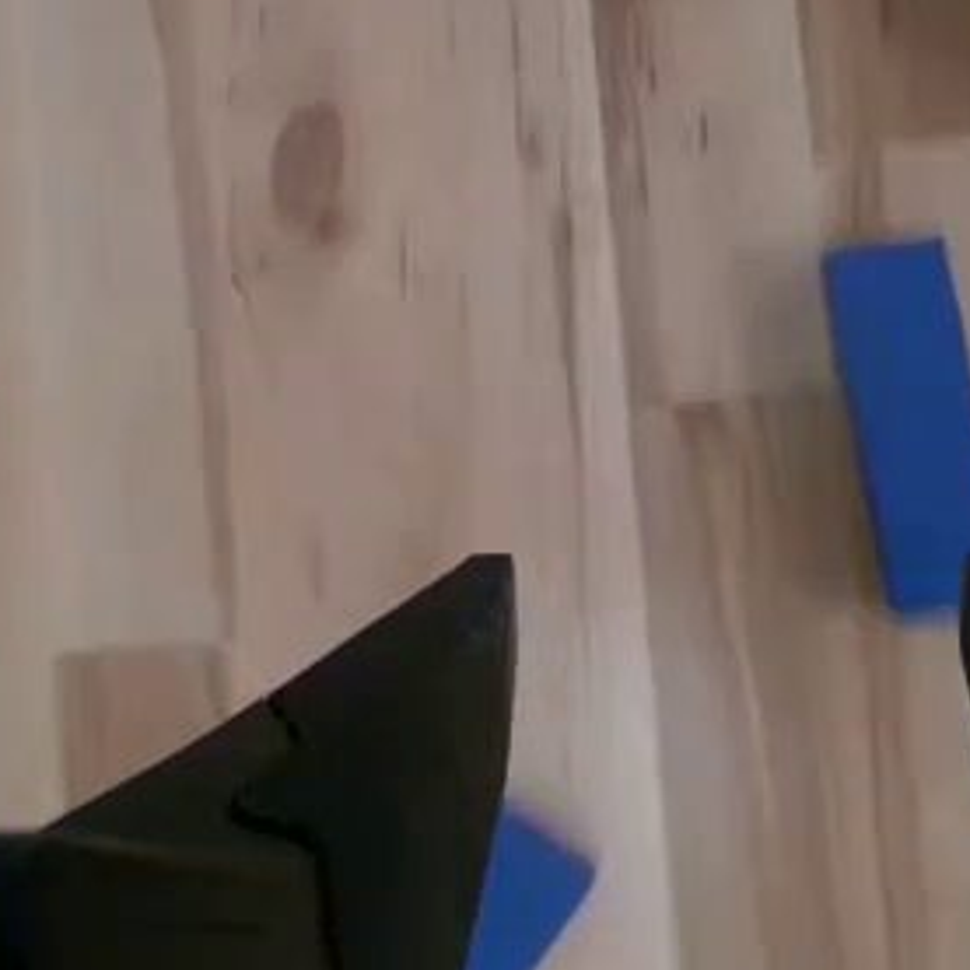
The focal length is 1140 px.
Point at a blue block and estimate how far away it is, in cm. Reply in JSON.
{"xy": [891, 299], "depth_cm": 22.6}
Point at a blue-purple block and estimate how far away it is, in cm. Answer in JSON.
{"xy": [541, 873], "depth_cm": 23.3}
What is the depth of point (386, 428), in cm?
24.8
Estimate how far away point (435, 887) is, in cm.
8.0
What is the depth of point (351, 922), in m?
0.065
